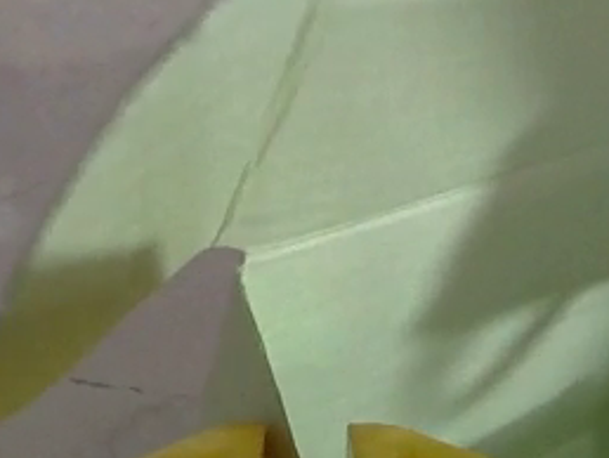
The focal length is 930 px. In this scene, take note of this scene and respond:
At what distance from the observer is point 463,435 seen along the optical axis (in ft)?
0.56

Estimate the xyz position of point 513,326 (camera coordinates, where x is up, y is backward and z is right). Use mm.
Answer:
(-15, -151, 33)

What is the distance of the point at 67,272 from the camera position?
0.08 meters

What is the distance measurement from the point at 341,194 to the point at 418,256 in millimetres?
23

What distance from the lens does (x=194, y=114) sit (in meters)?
0.07

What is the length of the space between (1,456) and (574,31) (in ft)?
0.55

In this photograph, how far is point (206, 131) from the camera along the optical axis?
0.249 feet

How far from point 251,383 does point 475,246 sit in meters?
0.04

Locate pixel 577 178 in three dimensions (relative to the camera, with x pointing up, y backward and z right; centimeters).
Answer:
(0.7, -12.5, 3.7)

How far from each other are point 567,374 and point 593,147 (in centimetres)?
7.5

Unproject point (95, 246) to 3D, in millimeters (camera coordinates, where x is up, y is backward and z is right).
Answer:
(-1, -79, -18)

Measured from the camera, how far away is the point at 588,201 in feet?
0.44

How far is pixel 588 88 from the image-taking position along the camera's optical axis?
10.8 centimetres

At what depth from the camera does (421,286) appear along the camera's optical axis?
122 mm

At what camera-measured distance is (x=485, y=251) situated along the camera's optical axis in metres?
0.13

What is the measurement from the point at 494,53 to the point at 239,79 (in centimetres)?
3.0

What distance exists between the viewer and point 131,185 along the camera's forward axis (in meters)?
0.08
